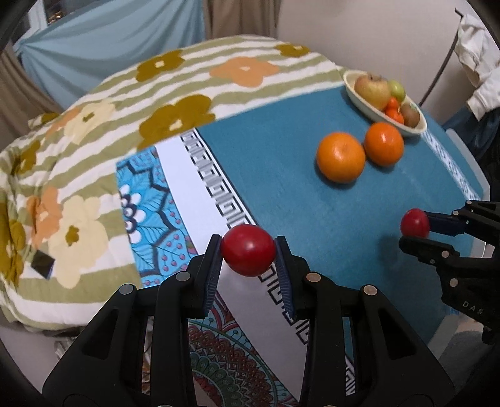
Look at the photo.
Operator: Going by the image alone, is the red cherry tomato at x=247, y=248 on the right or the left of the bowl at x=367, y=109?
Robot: Left
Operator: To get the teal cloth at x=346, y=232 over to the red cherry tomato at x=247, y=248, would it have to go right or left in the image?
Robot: Left
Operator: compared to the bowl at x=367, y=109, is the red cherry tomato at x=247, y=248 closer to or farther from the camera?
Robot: Closer
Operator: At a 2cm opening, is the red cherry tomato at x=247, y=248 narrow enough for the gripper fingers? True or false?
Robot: False
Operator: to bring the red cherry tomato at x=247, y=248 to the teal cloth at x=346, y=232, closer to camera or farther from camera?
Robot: Farther
